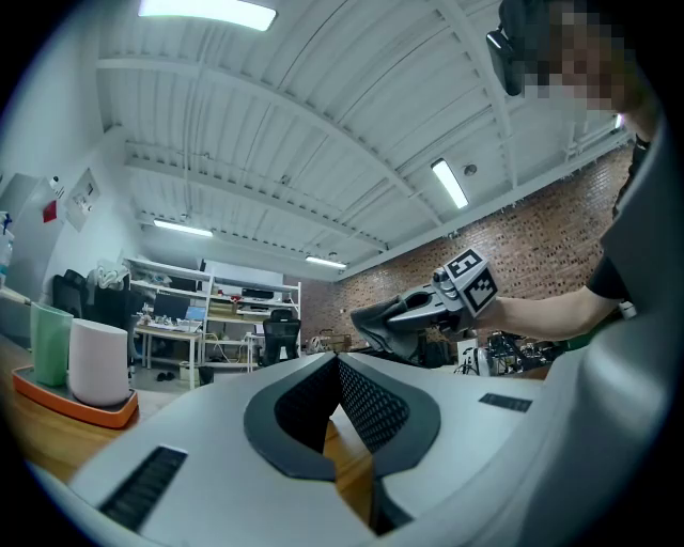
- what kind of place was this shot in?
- It's an indoor workshop or lab-style space with desks and shelving.
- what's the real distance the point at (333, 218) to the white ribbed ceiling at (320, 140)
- 159 cm
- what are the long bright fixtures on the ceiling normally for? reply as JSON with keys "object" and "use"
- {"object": "ceiling light", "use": "lighting up the room"}
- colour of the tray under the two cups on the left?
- The tray's outer rim is orange.
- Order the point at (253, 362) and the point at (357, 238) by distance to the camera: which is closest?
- the point at (253, 362)
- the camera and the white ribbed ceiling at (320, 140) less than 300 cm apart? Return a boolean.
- true
